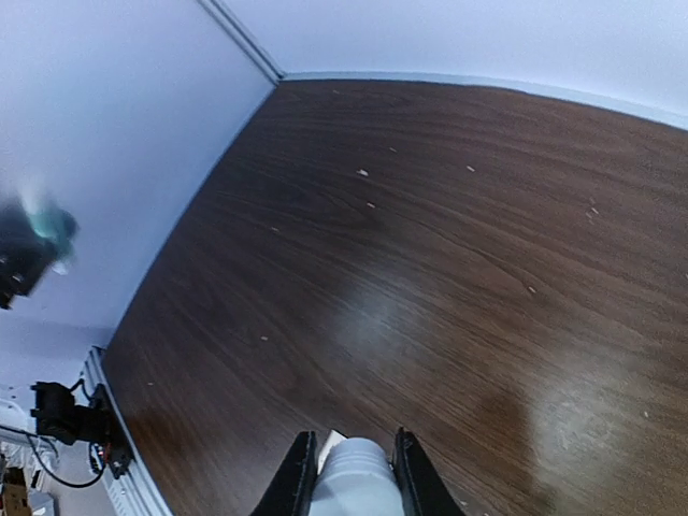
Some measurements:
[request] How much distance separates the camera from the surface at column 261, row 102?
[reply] 27.2 inches
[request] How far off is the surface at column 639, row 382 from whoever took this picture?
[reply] 8.3 inches
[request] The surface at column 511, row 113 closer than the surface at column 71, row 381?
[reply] Yep
